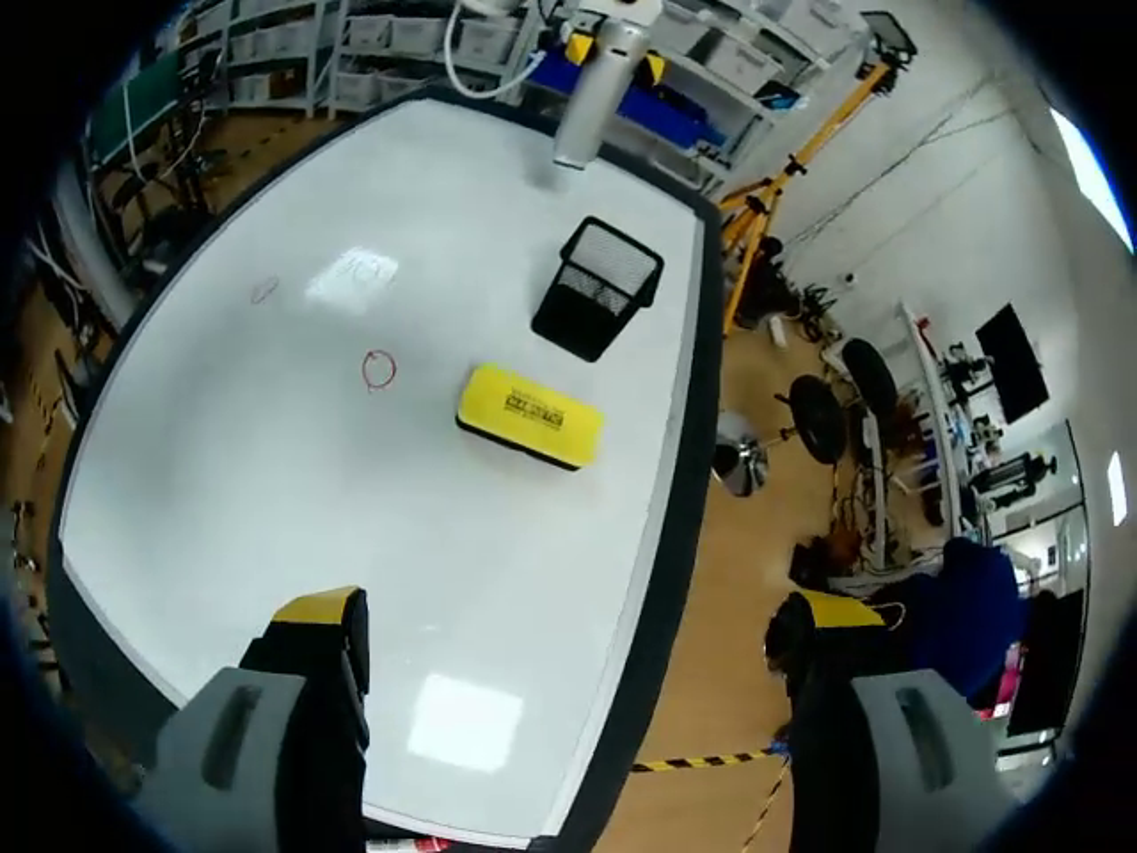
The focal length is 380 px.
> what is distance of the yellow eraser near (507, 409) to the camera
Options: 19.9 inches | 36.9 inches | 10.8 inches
10.8 inches
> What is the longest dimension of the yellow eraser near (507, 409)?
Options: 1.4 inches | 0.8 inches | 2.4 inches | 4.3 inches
4.3 inches
